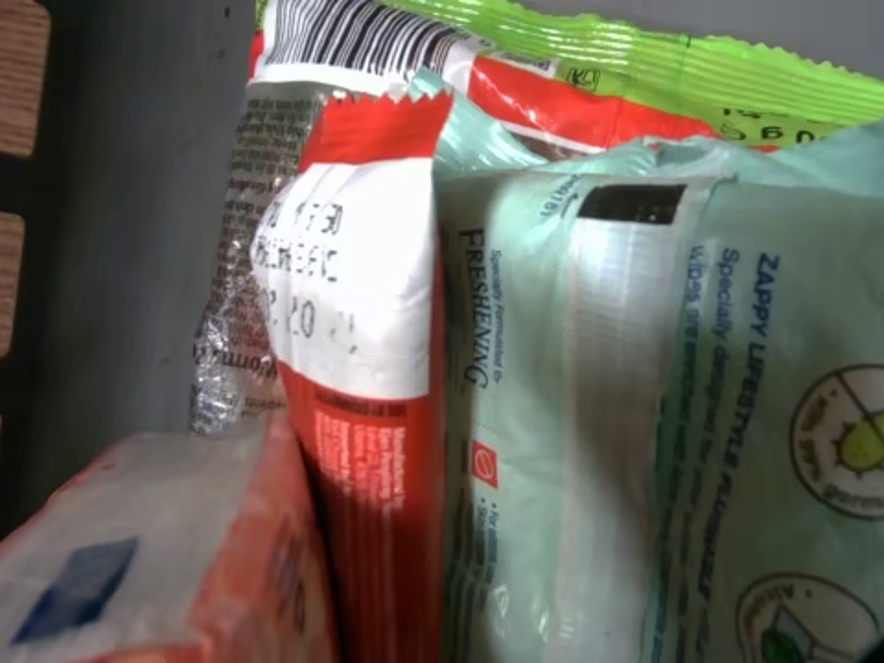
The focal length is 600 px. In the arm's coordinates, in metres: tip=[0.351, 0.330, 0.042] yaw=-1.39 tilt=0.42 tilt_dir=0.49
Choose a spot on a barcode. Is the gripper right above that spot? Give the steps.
Barcode: at (361, 35)
Spot straight below the gripper: (535, 505)
Error right in the image ~ -0.027 m
Error up in the image ~ 0.081 m
Image right, in the arm's axes = (cos(yaw), sin(yaw)) = (cos(-1.39), sin(-1.39)) = (0.180, -0.984)
Image up, in the arm's axes = (-sin(yaw), cos(yaw)) = (0.984, 0.180)
Move = error right * image right + error up * image up = -0.027 * (0.180, -0.984) + 0.081 * (0.984, 0.180) = (0.075, 0.041) m
New position = tip + move = (0.351, 0.330) + (0.075, 0.041) = (0.426, 0.371) m
Distance to move = sqrt(0.075**2 + 0.041**2) = 0.085 m
Lined up (within 0.02 m)? 0.085 >= 0.02, so no
